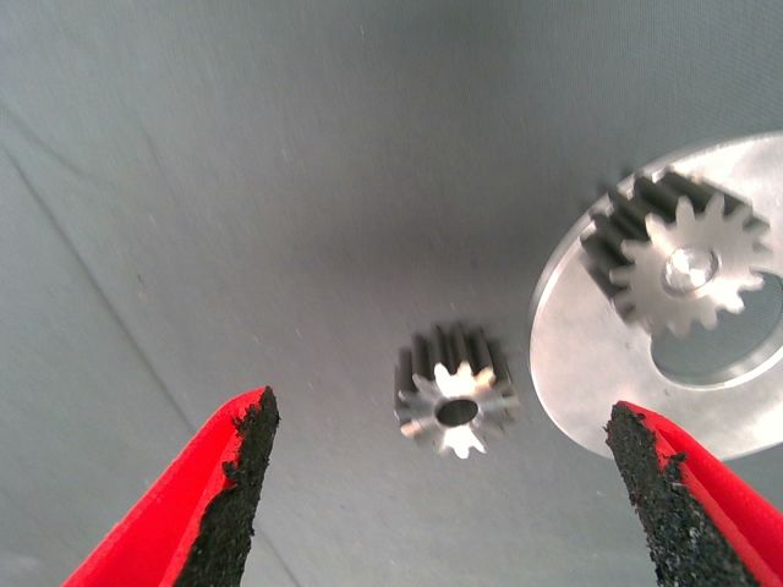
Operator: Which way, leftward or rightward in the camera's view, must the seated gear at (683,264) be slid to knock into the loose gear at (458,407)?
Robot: Leftward
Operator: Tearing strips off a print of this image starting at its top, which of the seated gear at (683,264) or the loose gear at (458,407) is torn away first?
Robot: The seated gear
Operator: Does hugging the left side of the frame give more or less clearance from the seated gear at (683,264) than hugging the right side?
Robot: More
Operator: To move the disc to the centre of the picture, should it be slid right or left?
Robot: Left
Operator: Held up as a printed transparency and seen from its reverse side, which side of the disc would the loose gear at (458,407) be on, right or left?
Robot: Right
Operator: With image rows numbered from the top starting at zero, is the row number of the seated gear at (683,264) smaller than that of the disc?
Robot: Yes
